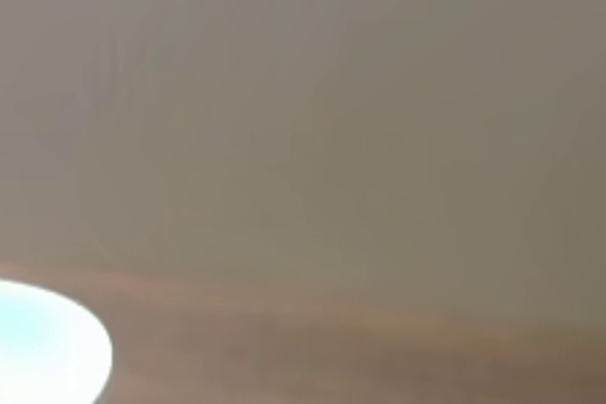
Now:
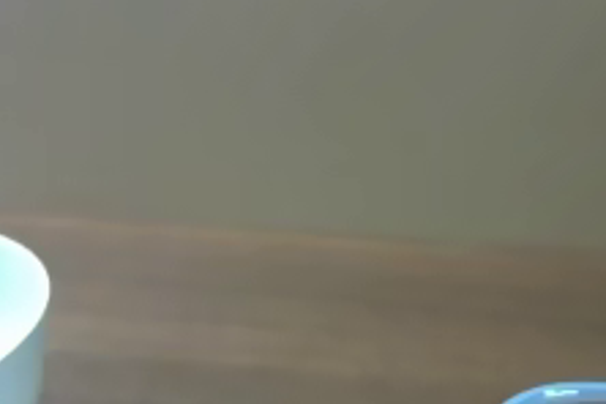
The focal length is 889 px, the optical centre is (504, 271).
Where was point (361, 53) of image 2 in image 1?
[414, 133]
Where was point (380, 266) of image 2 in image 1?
[421, 340]
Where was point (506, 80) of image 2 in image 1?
[552, 165]
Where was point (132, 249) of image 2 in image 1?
[181, 312]
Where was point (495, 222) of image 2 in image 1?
[535, 302]
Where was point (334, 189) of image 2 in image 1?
[379, 262]
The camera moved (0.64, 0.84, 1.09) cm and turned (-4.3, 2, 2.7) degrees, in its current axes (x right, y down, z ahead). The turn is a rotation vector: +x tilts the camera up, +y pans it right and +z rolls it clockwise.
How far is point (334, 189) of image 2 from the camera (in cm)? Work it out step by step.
Same point in image 1: (379, 262)
Lens distortion: small
Corrected for the turn = (379, 262) rotated by (4.3, -2, -2.7) degrees = (345, 202)
Parallax in y = 202 − 189 = 13 px
Pixels from centre = 202 − 271 = -69 px
Depth = (focal length × move down − pixels from centre × move ahead) ÷ parallax = (889 × 0.84 − (-69) × 1.09) ÷ 13 = (746.76 − (-75.21)) ÷ 13 = 821.97 ÷ 13 = 63.2 cm
